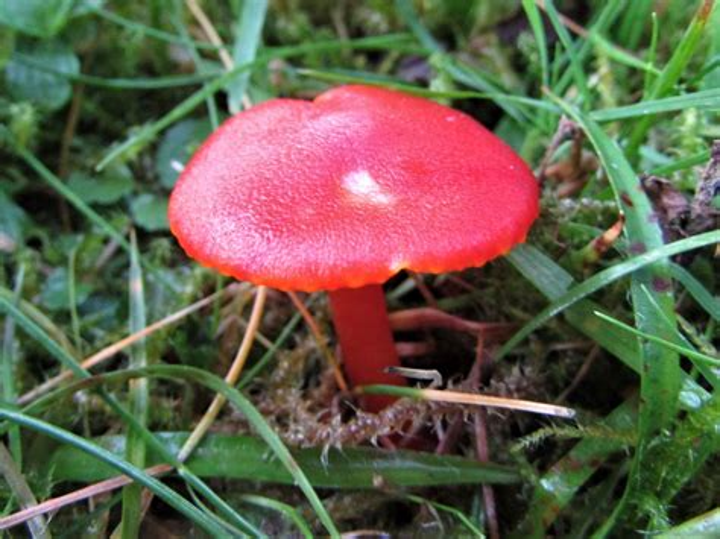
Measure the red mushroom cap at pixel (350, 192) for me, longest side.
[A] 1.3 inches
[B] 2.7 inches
A
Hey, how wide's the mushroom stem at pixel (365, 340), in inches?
0.2 inches.
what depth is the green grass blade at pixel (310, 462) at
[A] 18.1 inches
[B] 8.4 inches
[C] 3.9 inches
C
